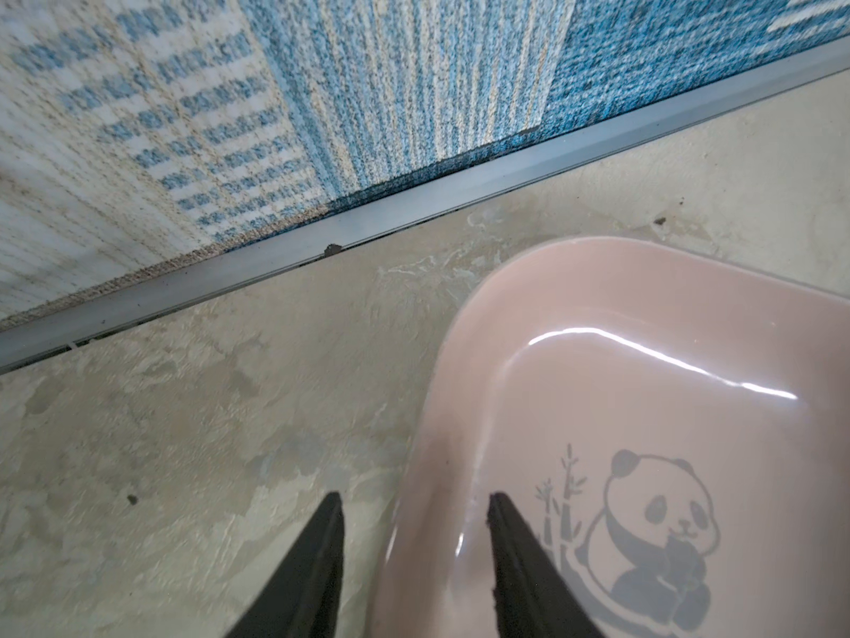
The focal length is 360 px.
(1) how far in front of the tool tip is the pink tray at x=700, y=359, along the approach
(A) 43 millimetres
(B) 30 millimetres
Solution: A
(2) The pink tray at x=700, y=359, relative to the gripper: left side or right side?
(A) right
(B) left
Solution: A
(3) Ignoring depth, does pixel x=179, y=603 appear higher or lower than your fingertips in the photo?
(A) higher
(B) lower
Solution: B
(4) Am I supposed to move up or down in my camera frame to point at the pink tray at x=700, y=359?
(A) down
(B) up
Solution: B
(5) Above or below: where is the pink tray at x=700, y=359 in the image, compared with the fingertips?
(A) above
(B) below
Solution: A
